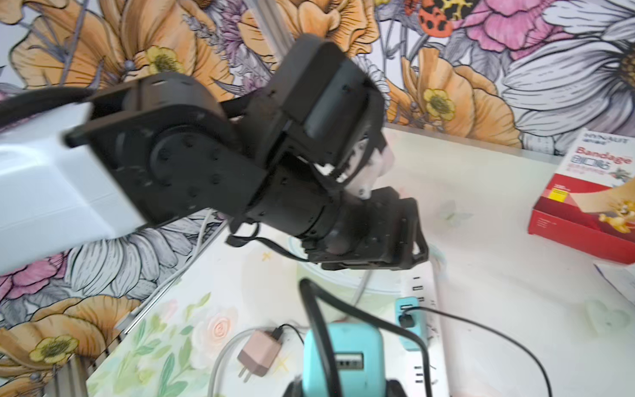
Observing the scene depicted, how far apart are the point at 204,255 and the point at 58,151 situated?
19.12 inches

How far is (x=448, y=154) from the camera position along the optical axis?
0.47 metres

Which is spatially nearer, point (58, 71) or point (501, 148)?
point (501, 148)

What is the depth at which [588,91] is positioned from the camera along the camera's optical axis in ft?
1.08

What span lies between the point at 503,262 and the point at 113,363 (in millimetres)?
660

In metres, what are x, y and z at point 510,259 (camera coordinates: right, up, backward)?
(0.235, -0.070, -0.325)

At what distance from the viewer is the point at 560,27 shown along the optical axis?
31.4 cm

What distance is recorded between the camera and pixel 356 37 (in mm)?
538

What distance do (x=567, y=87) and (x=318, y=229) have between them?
0.36 meters

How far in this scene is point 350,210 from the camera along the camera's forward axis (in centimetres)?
25.3

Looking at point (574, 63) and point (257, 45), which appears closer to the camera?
point (574, 63)

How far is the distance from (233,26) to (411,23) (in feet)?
1.21

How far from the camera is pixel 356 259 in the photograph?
26.0cm

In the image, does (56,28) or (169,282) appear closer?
(56,28)

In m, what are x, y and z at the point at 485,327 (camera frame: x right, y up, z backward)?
(0.188, -0.134, -0.293)

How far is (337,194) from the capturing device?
247 mm

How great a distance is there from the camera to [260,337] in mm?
392

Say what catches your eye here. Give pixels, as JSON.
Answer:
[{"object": "teal rectangular plug adapter", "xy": [341, 350]}]
